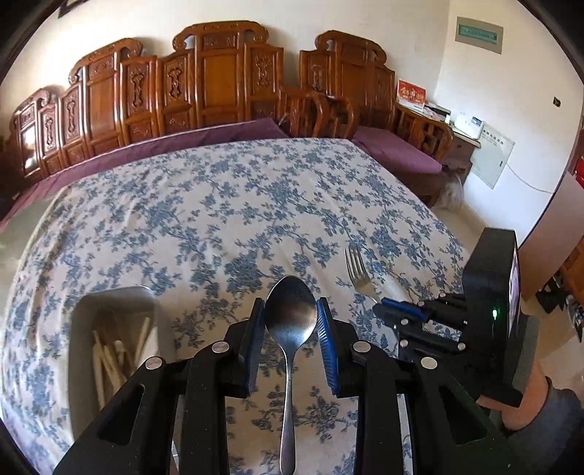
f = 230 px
1. how far away is the floral tablecloth at [226, 205] from the camera in this shot
I need it in millimetres. No need to be exact.
380
2. Between the spoon at [291, 318] and the floral tablecloth at [226, 205], how far is it? I need it in millimetres. No need to be exact.
306
3. Can you tell how far the spoon at [291, 318] is from the camera? I need it in millimetres. No need to be exact.
120
